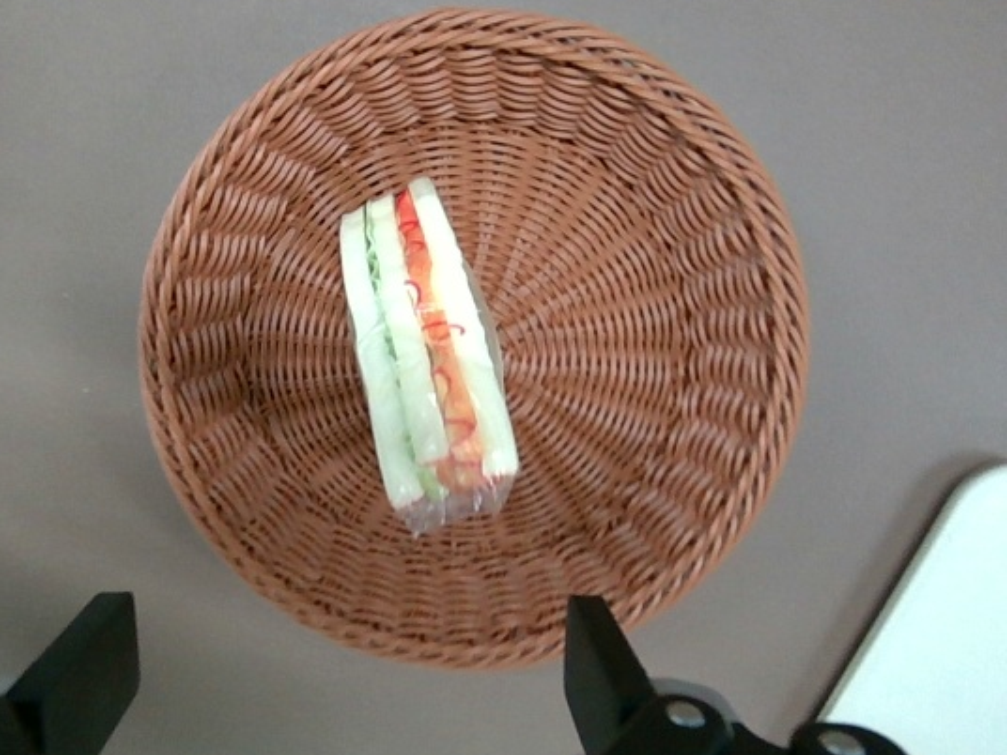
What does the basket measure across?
The width of the basket is 28.9 cm.
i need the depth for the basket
The basket is at a depth of 35.3 cm.
